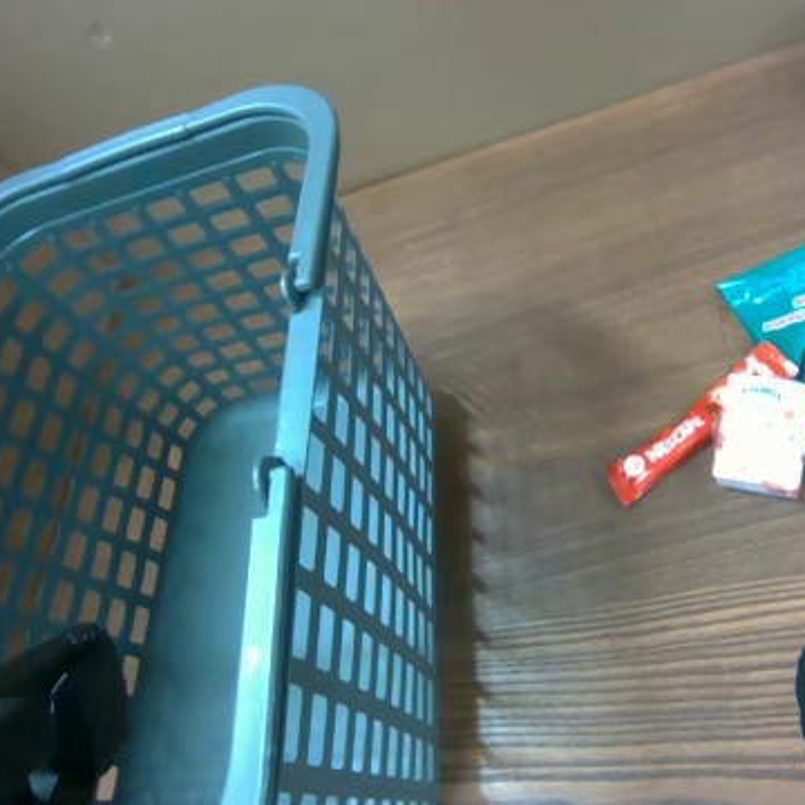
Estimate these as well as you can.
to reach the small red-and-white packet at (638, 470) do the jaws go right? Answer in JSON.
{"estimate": true}
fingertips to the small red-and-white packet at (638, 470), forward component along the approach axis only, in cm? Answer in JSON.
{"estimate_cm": 37.1}
